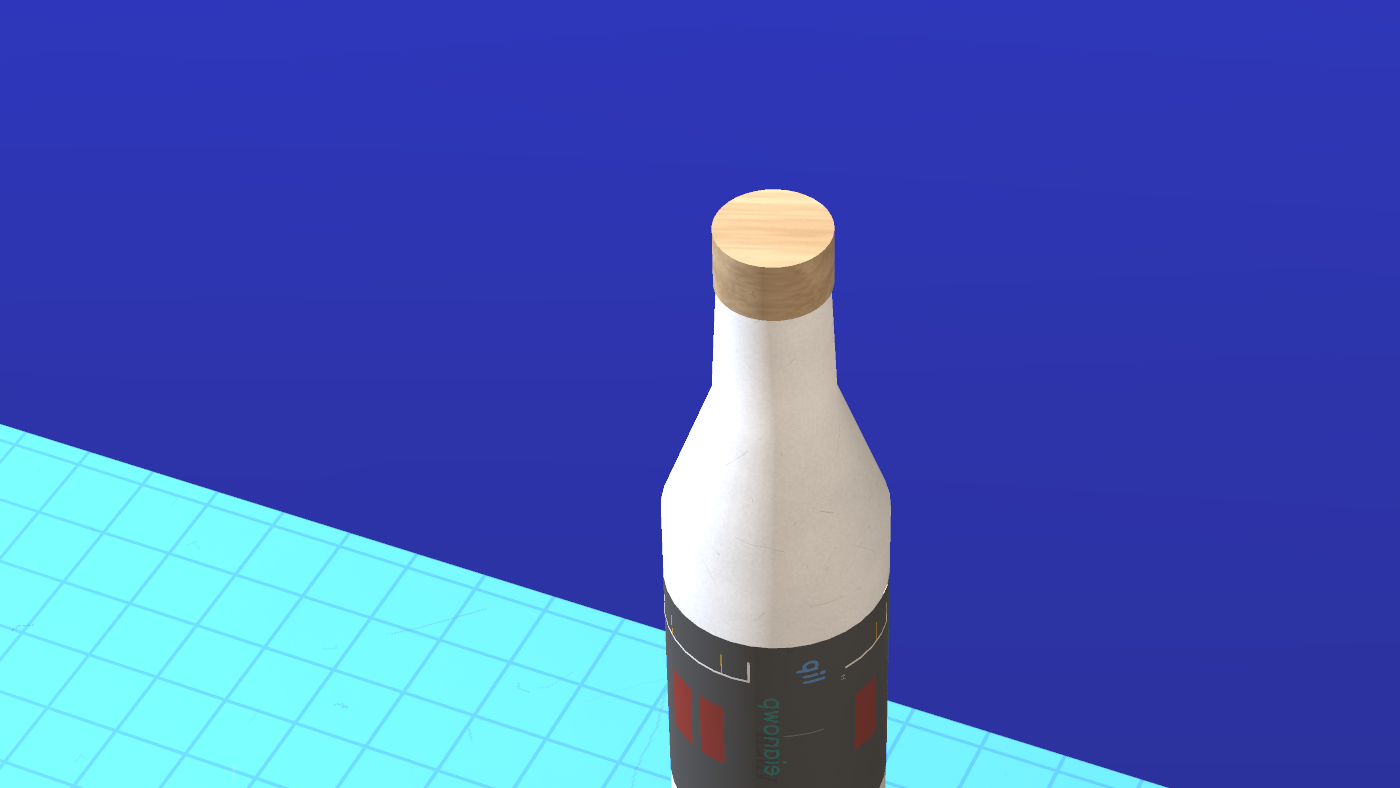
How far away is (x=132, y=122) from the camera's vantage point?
5.264ft

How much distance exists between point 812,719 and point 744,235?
0.485 ft

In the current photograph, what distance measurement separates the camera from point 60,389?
1.746m

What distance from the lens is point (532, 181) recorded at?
1523mm

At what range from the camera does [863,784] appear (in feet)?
3.291

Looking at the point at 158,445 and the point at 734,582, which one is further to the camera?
the point at 158,445

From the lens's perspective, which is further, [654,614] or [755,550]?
[654,614]

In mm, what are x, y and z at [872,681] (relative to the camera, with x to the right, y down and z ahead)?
(46, 77, 980)

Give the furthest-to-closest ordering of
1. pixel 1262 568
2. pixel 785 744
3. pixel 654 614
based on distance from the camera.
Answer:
pixel 654 614 → pixel 1262 568 → pixel 785 744

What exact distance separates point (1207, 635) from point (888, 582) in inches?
22.76

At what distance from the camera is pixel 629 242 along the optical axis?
1521 millimetres

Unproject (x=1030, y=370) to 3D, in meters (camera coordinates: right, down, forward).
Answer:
(0.132, -0.009, 1.471)

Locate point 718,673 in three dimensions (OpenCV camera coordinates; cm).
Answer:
(0.5, 7.3, 96.5)

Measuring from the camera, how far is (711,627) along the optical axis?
955 millimetres

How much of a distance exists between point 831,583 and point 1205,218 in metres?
0.483

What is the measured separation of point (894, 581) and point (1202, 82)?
325 mm

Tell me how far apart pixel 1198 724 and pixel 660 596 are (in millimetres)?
253

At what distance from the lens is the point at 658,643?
1114mm

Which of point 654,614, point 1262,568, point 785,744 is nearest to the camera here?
point 785,744

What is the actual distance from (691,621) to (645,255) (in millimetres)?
575

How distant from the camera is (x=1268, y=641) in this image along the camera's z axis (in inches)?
59.48

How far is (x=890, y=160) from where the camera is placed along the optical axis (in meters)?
1.432
